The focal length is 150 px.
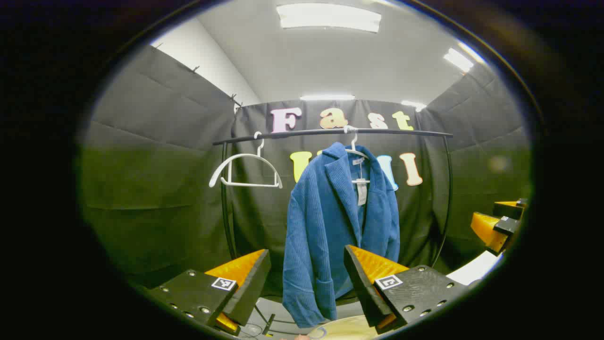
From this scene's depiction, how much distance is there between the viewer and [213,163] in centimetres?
99.9

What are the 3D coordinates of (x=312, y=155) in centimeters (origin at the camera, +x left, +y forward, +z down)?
(-8.0, 109.9, -14.4)

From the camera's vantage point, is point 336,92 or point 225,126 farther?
point 336,92

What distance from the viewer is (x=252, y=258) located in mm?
113

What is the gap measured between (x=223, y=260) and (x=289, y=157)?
104.5 centimetres

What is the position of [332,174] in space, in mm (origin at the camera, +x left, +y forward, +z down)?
(-70, 333, 4)

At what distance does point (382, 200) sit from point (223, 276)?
0.471 meters

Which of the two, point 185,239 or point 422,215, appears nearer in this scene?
point 185,239

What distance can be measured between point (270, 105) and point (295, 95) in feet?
5.529

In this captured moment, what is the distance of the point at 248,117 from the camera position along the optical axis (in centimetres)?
127.5

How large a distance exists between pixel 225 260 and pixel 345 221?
1.054 metres

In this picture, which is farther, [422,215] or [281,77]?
[281,77]

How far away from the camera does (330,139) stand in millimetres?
1103

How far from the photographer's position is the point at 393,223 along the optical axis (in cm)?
43.0

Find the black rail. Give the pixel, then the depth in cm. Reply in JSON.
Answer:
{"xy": [330, 131], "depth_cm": 46.2}

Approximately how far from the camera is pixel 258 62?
1.729 metres

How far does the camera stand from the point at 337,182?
32.4cm

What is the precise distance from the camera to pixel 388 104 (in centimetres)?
109.4

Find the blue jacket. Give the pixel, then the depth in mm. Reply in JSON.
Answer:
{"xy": [335, 226], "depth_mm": 335}

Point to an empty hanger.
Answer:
[245, 167]
